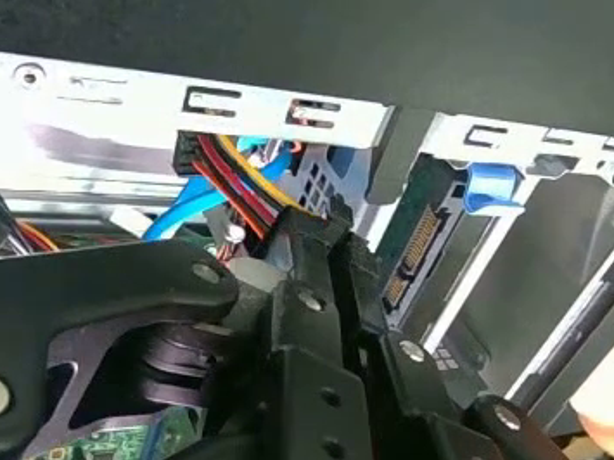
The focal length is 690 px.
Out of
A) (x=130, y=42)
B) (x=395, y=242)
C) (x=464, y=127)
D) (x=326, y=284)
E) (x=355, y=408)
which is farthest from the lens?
(x=395, y=242)

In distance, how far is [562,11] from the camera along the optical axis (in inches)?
5.79

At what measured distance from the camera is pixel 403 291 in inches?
8.41

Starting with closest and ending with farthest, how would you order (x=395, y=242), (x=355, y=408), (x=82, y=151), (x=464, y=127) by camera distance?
1. (x=355, y=408)
2. (x=464, y=127)
3. (x=395, y=242)
4. (x=82, y=151)

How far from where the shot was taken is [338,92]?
0.451 ft

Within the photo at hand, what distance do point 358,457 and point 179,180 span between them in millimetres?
279

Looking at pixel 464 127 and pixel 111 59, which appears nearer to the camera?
pixel 111 59

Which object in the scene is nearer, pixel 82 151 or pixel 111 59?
pixel 111 59

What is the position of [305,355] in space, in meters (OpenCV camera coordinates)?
(0.000, 0.019, 0.101)

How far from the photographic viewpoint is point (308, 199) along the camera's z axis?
0.242m

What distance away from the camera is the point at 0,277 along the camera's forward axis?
89mm

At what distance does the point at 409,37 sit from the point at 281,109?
0.028m

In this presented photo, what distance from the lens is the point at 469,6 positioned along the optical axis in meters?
0.137

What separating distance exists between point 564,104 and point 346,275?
2.55 inches

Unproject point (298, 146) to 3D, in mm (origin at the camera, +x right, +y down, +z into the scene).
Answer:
(-3, -29, 244)

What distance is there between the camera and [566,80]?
159 millimetres

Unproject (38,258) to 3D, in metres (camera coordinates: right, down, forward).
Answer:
(-0.039, 0.004, 0.097)

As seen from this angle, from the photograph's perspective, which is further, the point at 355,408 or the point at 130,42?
the point at 130,42

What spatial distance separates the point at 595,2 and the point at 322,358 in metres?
0.099

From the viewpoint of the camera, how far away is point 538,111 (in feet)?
0.532

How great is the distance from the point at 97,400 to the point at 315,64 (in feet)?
0.237

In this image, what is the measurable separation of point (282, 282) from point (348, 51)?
45mm

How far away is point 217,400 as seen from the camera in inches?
4.48
